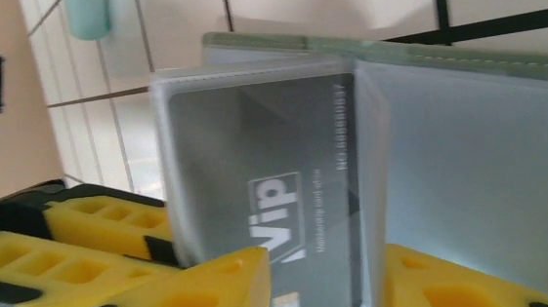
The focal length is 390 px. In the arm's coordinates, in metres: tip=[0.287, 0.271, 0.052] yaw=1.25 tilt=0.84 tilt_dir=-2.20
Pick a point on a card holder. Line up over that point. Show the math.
Card holder: pixel (488, 157)
Going straight down, the gripper lands at: (400, 219)
Offset right in the picture ≈ 0.024 m
Offset up in the picture ≈ 0.025 m
Picture right, in the arm's axes = (cos(yaw), sin(yaw)) = (cos(1.25), sin(1.25)) = (0.315, 0.949)
Picture up, in the arm's axes = (-sin(yaw), cos(yaw)) = (-0.949, 0.315)
Move = offset right · picture right + offset up · picture up = 0.024 · (0.315, 0.949) + 0.025 · (-0.949, 0.315) = (-0.016, 0.031) m
Target = tip + move = (0.287, 0.271) + (-0.016, 0.031) = (0.271, 0.302) m
Distance to move = √((-0.016)² + 0.031²) = 0.035 m
Lined up before the move (within 0.02 m)? 0.035 ≥ 0.02, so no
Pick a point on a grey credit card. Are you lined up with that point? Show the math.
Grey credit card: pixel (274, 168)
Going straight down, the gripper lands at: (400, 219)
Offset right in the picture ≈ -0.014 m
Offset up in the picture ≈ 0.022 m
Picture right, in the arm's axes = (cos(yaw), sin(yaw)) = (cos(1.25), sin(1.25)) = (0.315, 0.949)
Picture up, in the arm's axes = (-sin(yaw), cos(yaw)) = (-0.949, 0.315)
Move = offset right · picture right + offset up · picture up = -0.014 · (0.315, 0.949) + 0.022 · (-0.949, 0.315) = (-0.025, -0.006) m
Target = tip + move = (0.287, 0.271) + (-0.025, -0.006) = (0.262, 0.265) m
Distance to move = √((-0.025)² + (-0.006)²) = 0.026 m
Lined up (within 0.02 m)? 0.026 ≥ 0.02, so no
